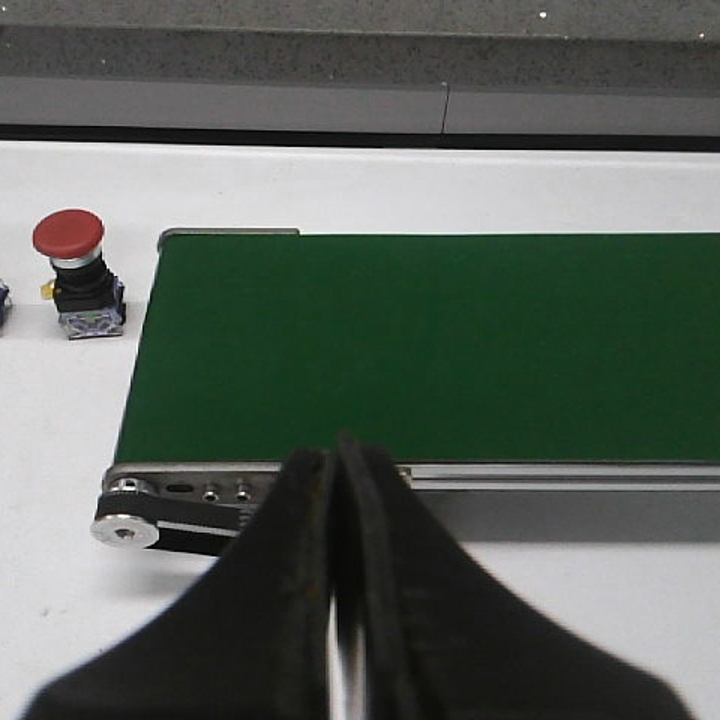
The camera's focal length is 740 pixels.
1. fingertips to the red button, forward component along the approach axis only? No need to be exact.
~12 inches
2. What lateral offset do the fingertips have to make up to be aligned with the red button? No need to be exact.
left: 6 inches
